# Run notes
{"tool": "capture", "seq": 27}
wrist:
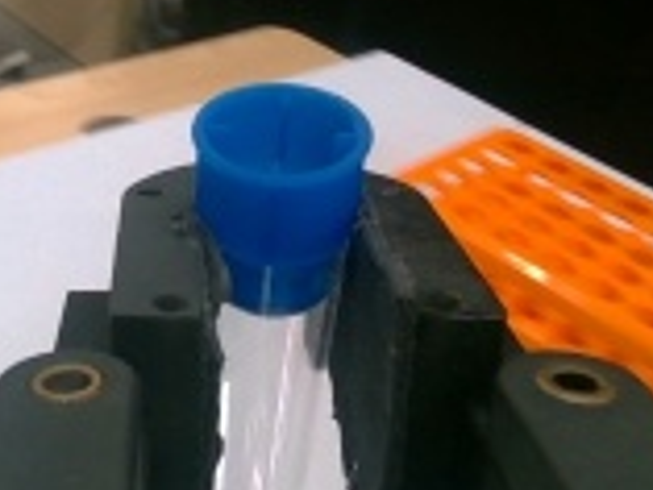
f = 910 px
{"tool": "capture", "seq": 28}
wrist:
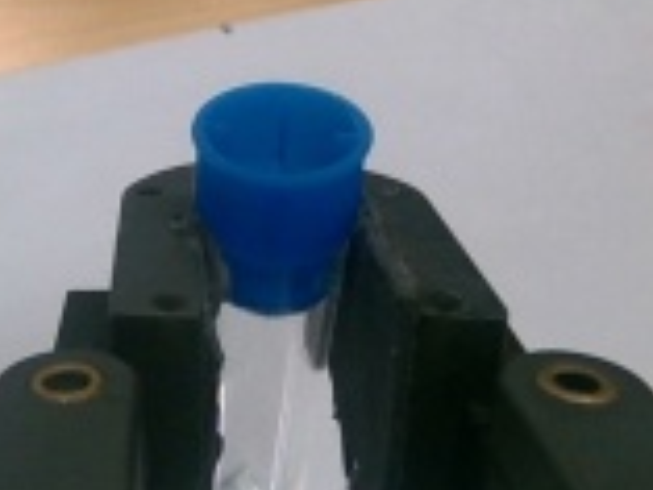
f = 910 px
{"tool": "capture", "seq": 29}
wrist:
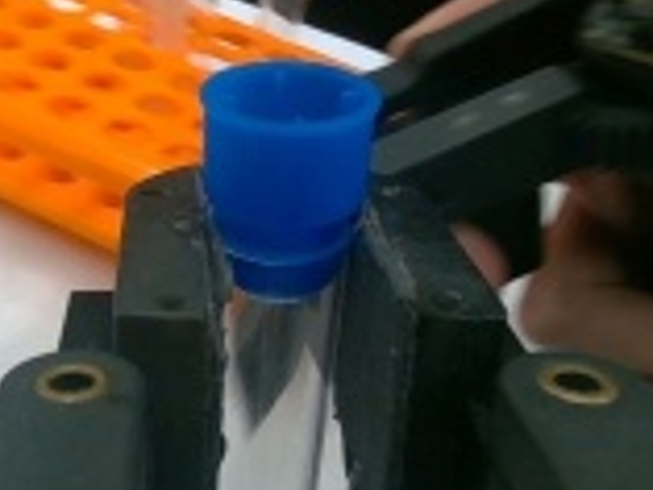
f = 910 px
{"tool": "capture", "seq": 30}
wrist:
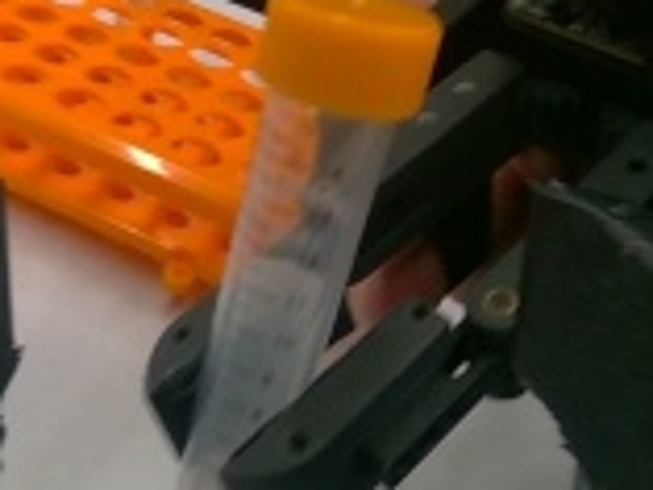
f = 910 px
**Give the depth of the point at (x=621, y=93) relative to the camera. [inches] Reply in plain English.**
I'd estimate 6.4 in.

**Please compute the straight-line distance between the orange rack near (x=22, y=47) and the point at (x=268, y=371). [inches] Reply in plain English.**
My estimate is 9.2 in.

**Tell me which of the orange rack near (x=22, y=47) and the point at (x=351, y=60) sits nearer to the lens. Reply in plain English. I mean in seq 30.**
The nearer one is the point at (x=351, y=60).

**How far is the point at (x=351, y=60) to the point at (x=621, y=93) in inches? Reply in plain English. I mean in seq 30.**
About 2.9 in.

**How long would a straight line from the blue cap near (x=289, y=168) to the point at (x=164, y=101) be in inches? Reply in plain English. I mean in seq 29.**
Somewhere around 9.3 in.

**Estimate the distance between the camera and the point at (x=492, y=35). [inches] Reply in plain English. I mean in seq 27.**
About 52.2 in from the camera.

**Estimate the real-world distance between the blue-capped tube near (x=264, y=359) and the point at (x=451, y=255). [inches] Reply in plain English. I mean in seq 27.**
1.0 in or so.

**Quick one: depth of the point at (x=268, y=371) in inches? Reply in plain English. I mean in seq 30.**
5.0 in, roughly.

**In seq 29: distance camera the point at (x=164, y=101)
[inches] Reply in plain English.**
12.5 in.

